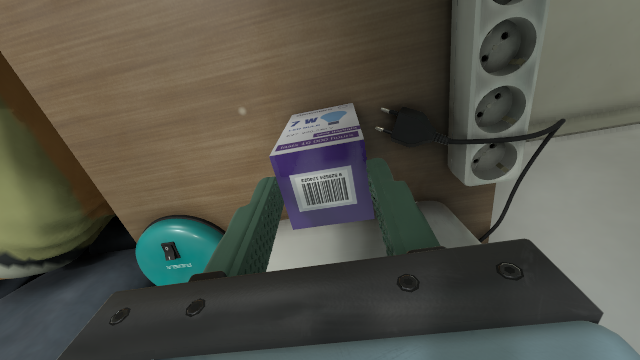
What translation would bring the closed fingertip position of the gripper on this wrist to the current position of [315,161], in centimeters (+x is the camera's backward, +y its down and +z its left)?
(-1.2, -1.3, 0.5)

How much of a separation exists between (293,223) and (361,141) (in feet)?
0.259

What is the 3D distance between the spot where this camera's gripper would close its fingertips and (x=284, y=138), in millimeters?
59

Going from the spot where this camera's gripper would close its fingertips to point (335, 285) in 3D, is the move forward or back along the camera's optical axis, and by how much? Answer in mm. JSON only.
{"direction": "back", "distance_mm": 93}

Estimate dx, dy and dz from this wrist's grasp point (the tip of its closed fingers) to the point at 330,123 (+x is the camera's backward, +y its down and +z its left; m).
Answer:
(-0.049, -0.046, -0.006)

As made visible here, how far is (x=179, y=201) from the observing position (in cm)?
31.4

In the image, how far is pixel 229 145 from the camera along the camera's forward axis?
0.905ft

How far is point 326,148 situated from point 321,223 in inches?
2.33

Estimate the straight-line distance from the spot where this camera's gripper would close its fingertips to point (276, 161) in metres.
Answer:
0.036

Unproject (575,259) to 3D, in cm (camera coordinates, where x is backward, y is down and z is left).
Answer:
(-37.4, 11.6, -37.3)

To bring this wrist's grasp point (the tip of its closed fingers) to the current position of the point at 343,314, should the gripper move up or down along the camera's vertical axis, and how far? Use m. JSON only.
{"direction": "down", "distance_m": 0.026}

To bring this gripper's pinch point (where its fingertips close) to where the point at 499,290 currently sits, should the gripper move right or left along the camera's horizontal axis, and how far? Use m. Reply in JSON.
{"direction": "right", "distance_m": 0.033}

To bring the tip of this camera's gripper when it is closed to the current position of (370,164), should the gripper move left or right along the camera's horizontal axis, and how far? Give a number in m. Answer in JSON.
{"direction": "right", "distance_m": 0.025}

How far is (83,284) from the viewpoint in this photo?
0.386 metres

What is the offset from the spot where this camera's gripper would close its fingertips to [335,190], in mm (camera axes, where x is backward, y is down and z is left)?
(-22, 6, -9)

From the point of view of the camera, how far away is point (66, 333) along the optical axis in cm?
31.4

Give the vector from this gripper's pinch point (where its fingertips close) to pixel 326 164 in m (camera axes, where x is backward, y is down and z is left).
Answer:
(-0.013, -0.012, -0.002)

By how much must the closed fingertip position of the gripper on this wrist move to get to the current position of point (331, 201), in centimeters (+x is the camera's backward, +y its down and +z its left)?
(-2.6, 1.4, -0.6)

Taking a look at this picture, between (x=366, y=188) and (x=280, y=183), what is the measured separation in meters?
0.058

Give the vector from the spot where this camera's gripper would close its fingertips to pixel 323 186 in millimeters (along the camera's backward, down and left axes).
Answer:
(-21, 3, -1)
